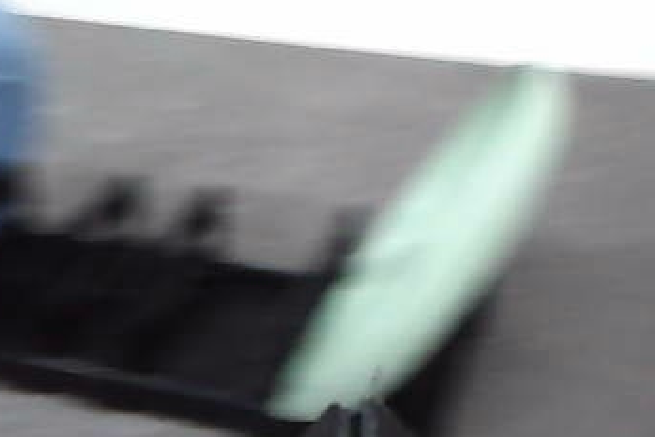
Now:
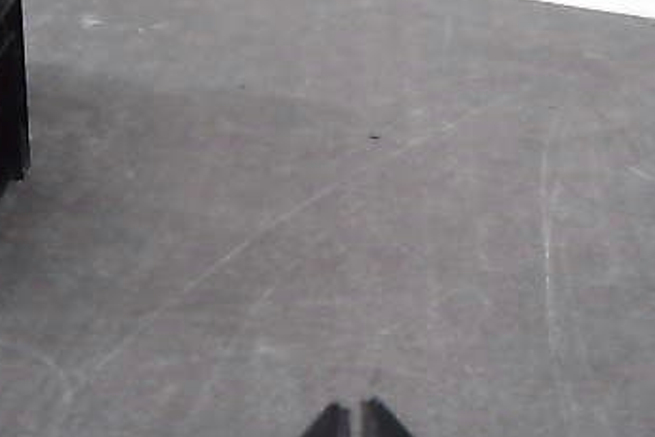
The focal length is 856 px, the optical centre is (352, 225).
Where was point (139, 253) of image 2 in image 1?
[588, 409]
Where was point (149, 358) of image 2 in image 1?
out of view
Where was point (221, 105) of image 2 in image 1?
[648, 260]
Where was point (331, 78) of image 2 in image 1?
out of view
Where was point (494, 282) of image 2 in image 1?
out of view
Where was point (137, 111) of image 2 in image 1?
[578, 266]
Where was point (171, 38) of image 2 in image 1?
[602, 187]
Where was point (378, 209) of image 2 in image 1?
out of view
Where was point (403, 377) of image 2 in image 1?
out of view
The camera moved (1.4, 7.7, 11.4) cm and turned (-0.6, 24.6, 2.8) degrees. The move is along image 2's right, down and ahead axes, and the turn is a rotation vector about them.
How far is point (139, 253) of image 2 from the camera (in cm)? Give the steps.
Same point in image 1: (588, 409)
Lens distortion: small
Without the rotation = (588, 409) rotated by (0.6, -24.6, -2.8) degrees = (222, 392)
Parallax in y = 392 - 253 = 139 px
Pixels from centre = 392 - 225 = 167 px
Depth = (focal length * move down - pixels from centre * move ahead) / parallax = (856 * 7.7 - 167 * 11.4) / 139 = (6591.2 - 1903.8) / 139 = 4687.4 / 139 = 33.7 cm
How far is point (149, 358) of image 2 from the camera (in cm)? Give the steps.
Same point in image 1: out of view, so can't triangulate
Estimated depth: about 29.2 cm
